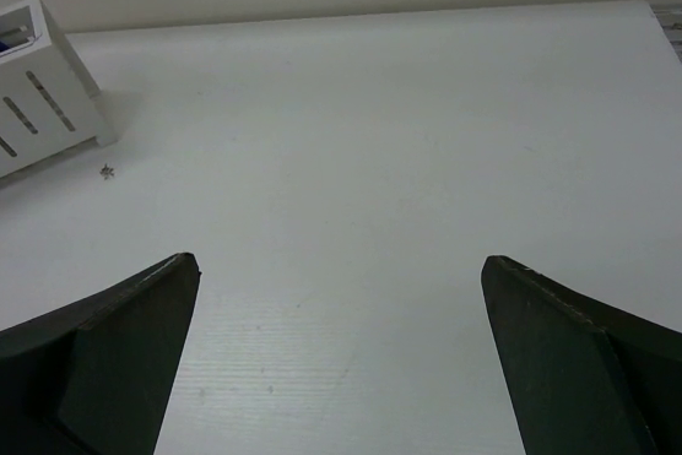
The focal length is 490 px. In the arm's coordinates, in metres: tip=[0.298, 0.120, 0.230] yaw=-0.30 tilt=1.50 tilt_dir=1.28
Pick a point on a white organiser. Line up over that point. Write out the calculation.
White organiser: at (20, 102)
Going straight down, the gripper lands at: (378, 430)
Offset right in the picture ≈ -0.325 m
Offset up in the picture ≈ 0.274 m
Picture right, in the arm's axes = (cos(yaw), sin(yaw)) = (cos(-0.30), sin(-0.30)) = (0.955, -0.296)
Picture up, in the arm's axes = (-sin(yaw), cos(yaw)) = (0.296, 0.955)
Move = offset right · picture right + offset up · picture up = -0.325 · (0.955, -0.296) + 0.274 · (0.296, 0.955) = (-0.229, 0.358) m
Target = tip + move = (0.298, 0.120) + (-0.229, 0.358) = (0.069, 0.478) m
Length of the move = √((-0.229)² + 0.358²) = 0.425 m
Lined up to begin with (within 0.02 m)? 0.425 ≥ 0.02, so no
